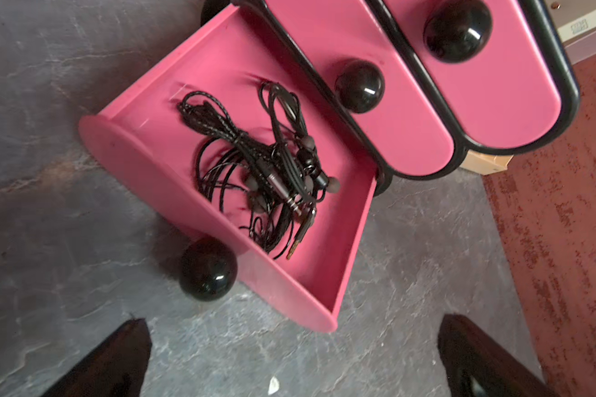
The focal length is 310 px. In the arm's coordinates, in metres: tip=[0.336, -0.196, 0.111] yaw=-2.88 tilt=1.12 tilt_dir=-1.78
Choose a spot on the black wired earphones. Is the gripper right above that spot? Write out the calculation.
Black wired earphones: pixel (259, 166)
Where the gripper would land: (162, 329)
Gap right in the picture ≈ 0.032 m
Gap up in the picture ≈ 0.087 m
Picture right, in the arm's axes = (cos(yaw), sin(yaw)) = (cos(-2.88), sin(-2.88)) = (-0.966, -0.259)
Picture up, in the arm's axes = (-sin(yaw), cos(yaw)) = (0.259, -0.966)
Move = gap right × picture right + gap up × picture up = 0.032 × (-0.966, -0.259) + 0.087 × (0.259, -0.966) = (-0.008, -0.092) m
Target = tip + move = (0.336, -0.196) + (-0.008, -0.092) = (0.328, -0.288) m
Distance to move = √((-0.008)² + (-0.092)²) = 0.092 m
Lined up (within 0.02 m)? 0.092 ≥ 0.02, so no
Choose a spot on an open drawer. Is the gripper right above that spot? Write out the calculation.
Open drawer: pixel (144, 113)
Where the gripper would land: (162, 329)
Gap right in the picture ≈ -0.035 m
Gap up in the picture ≈ 0.105 m
Picture right, in the arm's axes = (cos(yaw), sin(yaw)) = (cos(-2.88), sin(-2.88)) = (-0.966, -0.259)
Picture up, in the arm's axes = (-sin(yaw), cos(yaw)) = (0.259, -0.966)
Move = gap right × picture right + gap up × picture up = -0.035 × (-0.966, -0.259) + 0.105 × (0.259, -0.966) = (0.061, -0.092) m
Target = tip + move = (0.336, -0.196) + (0.061, -0.092) = (0.397, -0.288) m
Distance to move = √(0.061² + (-0.092)²) = 0.110 m
Lined up (within 0.02 m)? 0.110 ≥ 0.02, so no
